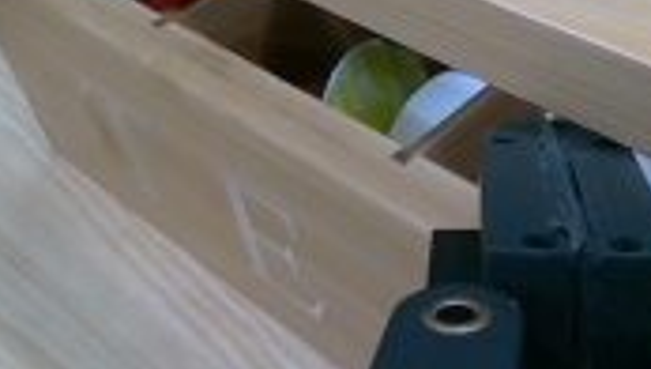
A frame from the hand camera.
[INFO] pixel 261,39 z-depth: 20.0 centimetres
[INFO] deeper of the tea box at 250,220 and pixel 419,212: The tea box at 250,220
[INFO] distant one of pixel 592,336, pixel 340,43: Pixel 340,43
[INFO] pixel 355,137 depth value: 14.5 centimetres
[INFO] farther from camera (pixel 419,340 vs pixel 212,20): Pixel 212,20
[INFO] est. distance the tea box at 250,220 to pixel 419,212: 6.4 centimetres
